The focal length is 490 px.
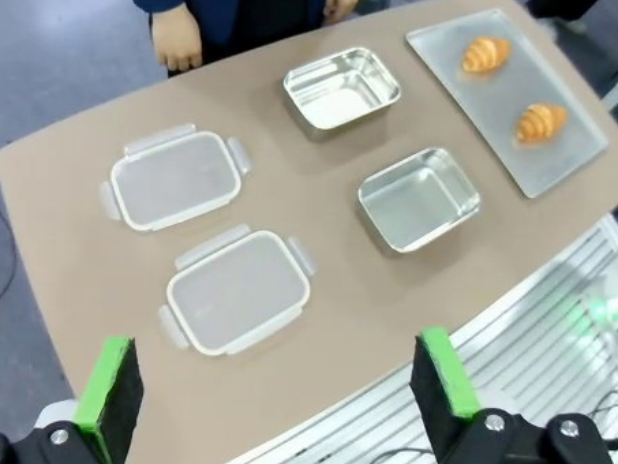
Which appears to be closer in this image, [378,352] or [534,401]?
[378,352]

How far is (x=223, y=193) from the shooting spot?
0.745m

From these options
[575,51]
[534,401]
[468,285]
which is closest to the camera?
[468,285]

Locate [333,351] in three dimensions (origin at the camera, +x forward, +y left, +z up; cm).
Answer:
(69.2, -3.6, -17.0)

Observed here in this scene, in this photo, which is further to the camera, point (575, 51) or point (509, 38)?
point (575, 51)

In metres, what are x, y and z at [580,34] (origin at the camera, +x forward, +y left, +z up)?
(2.469, -1.629, 1.137)

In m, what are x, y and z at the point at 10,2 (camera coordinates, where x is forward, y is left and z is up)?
(1.891, 1.428, 1.100)

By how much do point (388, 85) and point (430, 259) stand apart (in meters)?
0.311

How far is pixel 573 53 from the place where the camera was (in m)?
2.377

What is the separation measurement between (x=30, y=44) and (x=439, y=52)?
178.3cm

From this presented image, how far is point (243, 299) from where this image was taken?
0.698 meters

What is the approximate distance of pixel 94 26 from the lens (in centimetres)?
190.4

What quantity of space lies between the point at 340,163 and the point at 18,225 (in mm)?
528

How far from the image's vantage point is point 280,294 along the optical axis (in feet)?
2.325

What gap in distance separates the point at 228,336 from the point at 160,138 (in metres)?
0.331

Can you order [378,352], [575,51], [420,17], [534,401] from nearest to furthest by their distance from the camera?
[378,352], [534,401], [420,17], [575,51]

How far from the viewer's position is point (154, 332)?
658mm

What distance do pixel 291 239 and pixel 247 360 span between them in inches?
7.59

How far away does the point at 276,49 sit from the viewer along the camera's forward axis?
87.1cm

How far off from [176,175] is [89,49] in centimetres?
149.1

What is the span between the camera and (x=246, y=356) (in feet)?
2.196

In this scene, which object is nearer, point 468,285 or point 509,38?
point 468,285

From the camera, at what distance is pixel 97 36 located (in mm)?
1885
